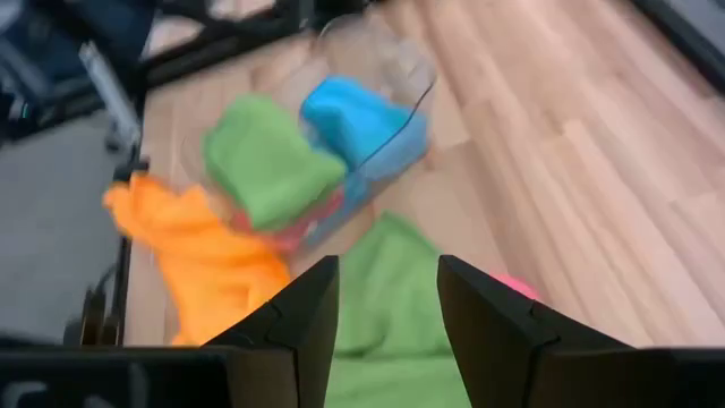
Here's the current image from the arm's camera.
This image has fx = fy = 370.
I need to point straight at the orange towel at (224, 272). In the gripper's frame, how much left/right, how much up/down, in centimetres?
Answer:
It's 16.6 cm left and 16.6 cm down in the gripper's frame.
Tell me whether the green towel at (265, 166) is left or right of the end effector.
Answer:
Hmm, left.
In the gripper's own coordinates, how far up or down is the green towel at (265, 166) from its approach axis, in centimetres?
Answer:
The up/down move of the end effector in its own frame that lines it up with the green towel at (265, 166) is 3.6 cm down.
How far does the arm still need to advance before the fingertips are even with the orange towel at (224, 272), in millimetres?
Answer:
About 275 mm.
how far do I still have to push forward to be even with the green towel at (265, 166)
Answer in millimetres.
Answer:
264 mm forward.
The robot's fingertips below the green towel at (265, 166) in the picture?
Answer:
Yes.
